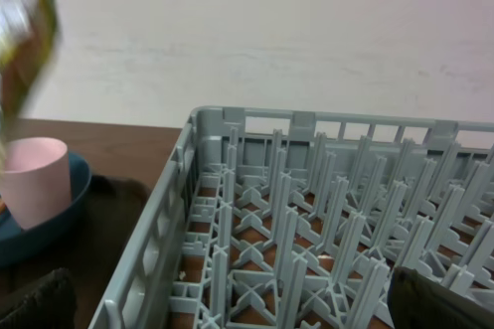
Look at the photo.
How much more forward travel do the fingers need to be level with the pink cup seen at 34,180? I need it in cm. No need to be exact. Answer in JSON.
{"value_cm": 20}

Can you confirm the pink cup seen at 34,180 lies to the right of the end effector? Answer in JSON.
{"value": false}

